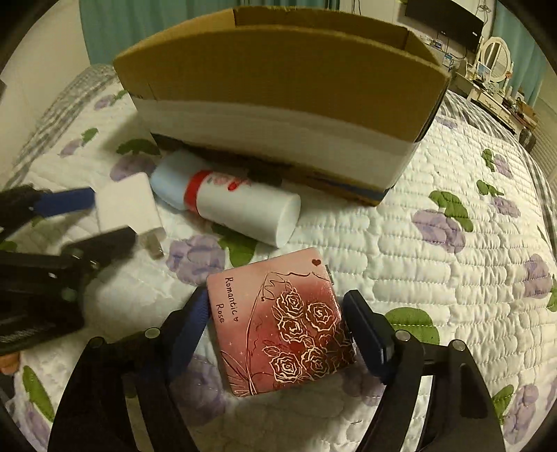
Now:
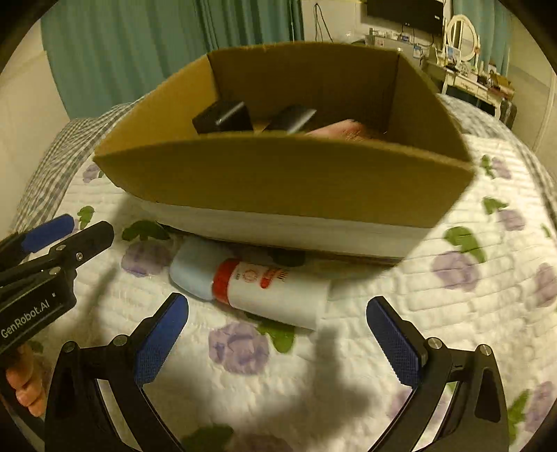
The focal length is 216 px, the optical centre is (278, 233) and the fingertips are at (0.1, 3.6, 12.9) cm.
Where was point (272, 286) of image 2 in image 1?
[238, 189]
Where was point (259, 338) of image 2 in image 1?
[218, 251]
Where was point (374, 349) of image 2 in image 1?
[337, 287]
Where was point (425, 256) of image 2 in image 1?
[407, 207]
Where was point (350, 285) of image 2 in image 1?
[322, 214]
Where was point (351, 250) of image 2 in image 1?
[327, 165]
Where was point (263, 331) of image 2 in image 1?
[223, 246]
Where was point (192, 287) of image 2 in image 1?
[168, 195]
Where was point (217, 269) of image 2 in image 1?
[193, 176]
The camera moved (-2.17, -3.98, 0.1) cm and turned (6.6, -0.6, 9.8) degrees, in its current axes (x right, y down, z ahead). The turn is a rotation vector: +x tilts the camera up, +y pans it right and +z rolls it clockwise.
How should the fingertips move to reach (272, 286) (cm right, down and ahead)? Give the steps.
Same point in image 1: (238, 189)
Lens distortion: small
Without the rotation = (238, 189) rotated by (-6.6, 0.6, -9.8) degrees = (236, 221)
Disparity in y = 221 - 286 = -65 px
Pixels from centre = 221 - 233 = -12 px
Depth = (focal length * move down - pixels from centre * move ahead) / disparity = (216 * (-3.98) - (-12) * 0.1) / (-65) = (-859.68 - (-1.2)) / (-65) = -858.48 / (-65) = 13.2 cm
Right of the camera = (x - centre x) * depth / focal length = (272 - 278) * 13.2 / 216 = -0.4 cm
Down from the camera = (y - centre y) * depth / focal length = (286 - 233) * 13.2 / 216 = 3.2 cm
Offset = (right, down, depth) - fingertips = (-0.4, 3.2, 13.2) - (0.1, 3.6, 12.9) = (-0.5, -0.4, 0.3) cm
Would the fingertips close on that exact spot? yes
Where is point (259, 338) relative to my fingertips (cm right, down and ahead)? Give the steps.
Same point in image 1: (218, 251)
Lens distortion: too large to triangulate
Estimated depth: about 13.9 cm
Right of the camera: about -1.4 cm
Down from the camera: about 7.4 cm
Offset = (right, down, depth) - fingertips = (-1.4, 7.4, 13.9) - (0.1, 3.6, 12.9) = (-1.5, 3.8, 1.0) cm
Would the fingertips close on that exact spot? no
